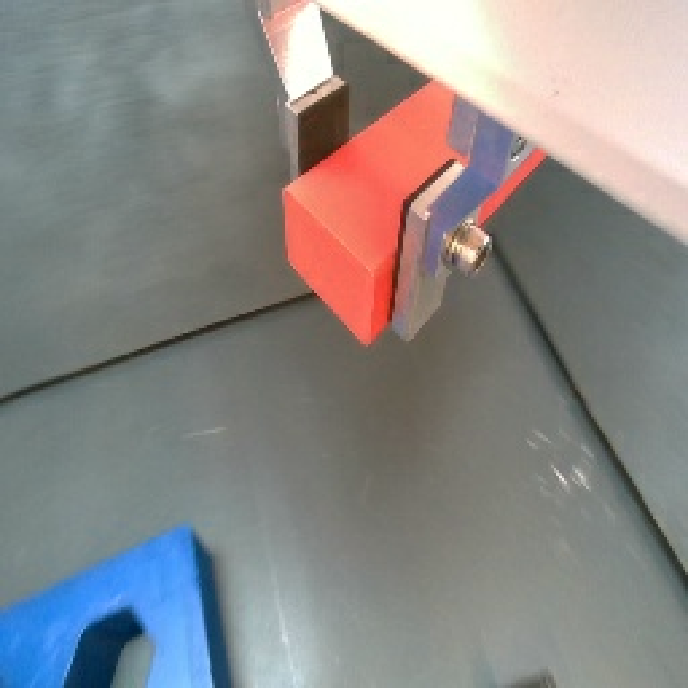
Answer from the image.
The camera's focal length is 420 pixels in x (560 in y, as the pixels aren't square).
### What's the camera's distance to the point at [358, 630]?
The point at [358, 630] sits about 25.8 cm away.

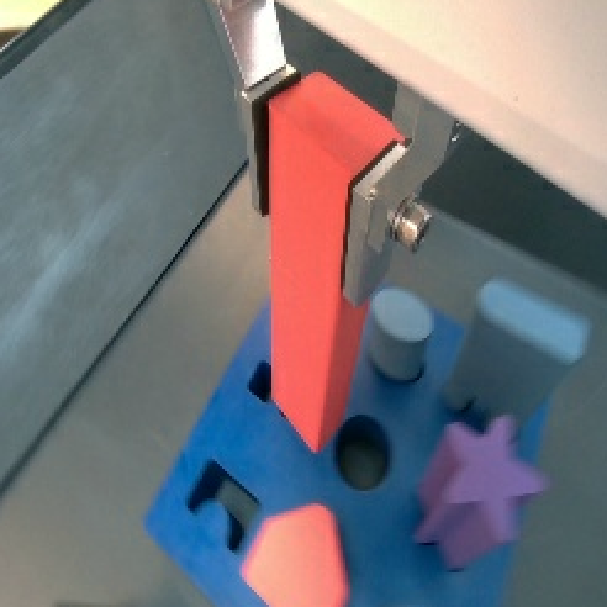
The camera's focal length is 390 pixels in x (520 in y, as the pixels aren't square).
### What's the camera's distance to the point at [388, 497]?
The point at [388, 497] sits about 27.2 cm away.

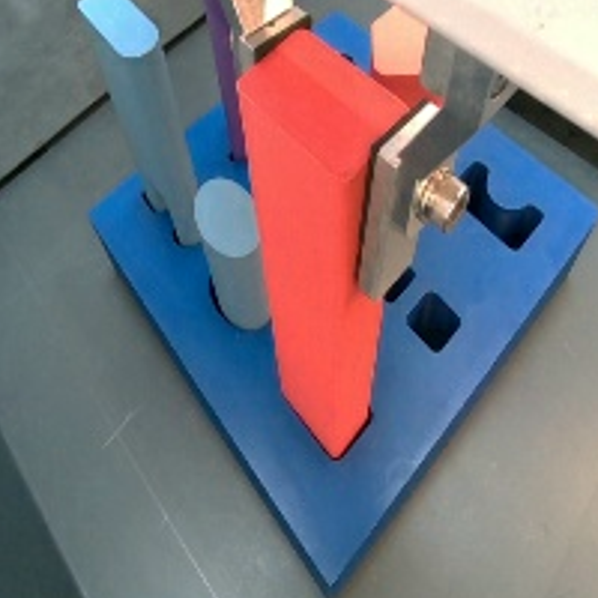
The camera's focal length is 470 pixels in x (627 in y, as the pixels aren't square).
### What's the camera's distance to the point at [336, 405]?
The point at [336, 405] sits about 18.9 cm away.

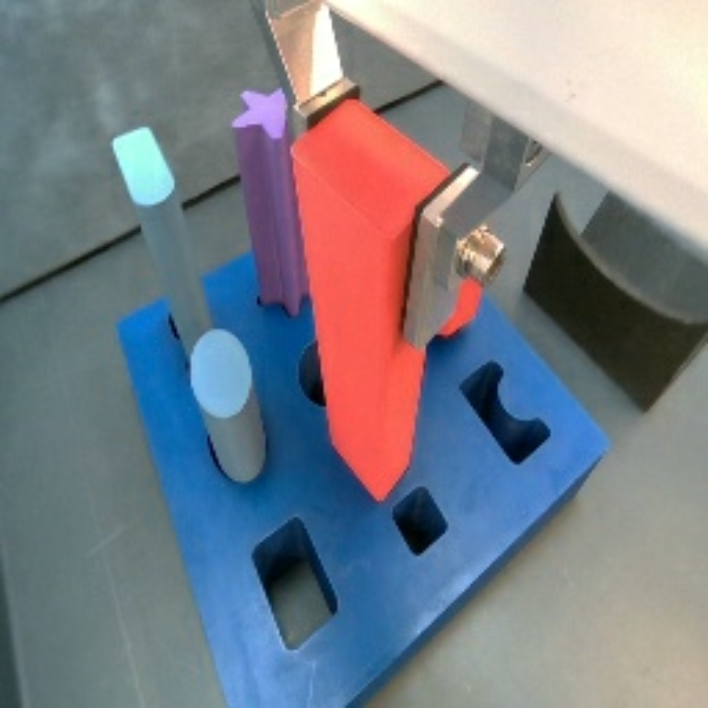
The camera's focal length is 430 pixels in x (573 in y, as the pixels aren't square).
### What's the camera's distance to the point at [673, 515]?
The point at [673, 515] sits about 28.2 cm away.

